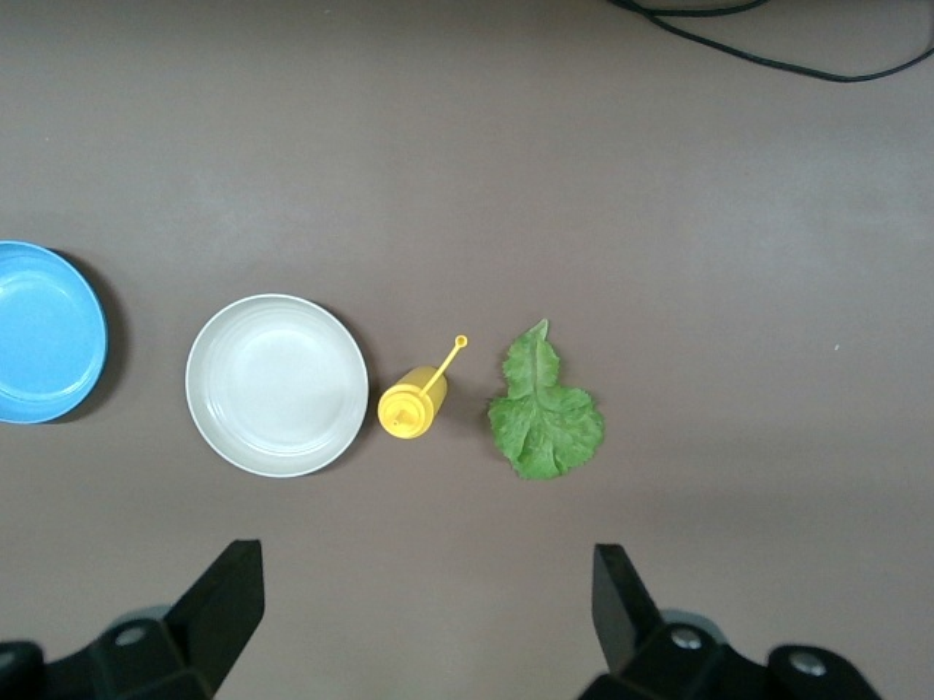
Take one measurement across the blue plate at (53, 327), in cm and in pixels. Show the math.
Real size ~ 18.1 cm
Edges: (53, 253), (53, 417)
Size in the image = 417 - 253 = 164 px
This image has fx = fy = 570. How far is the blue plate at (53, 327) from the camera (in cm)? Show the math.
Depth = focal length * real size / size in the image = 570 * 18.1 / 164 = 62.9 cm
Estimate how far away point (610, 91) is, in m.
0.58
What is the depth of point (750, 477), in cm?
61.4
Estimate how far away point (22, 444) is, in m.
0.64
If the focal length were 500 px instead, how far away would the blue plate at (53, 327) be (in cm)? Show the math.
Depth = focal length * real size / size in the image = 500 * 18.1 / 164 = 55.2 cm
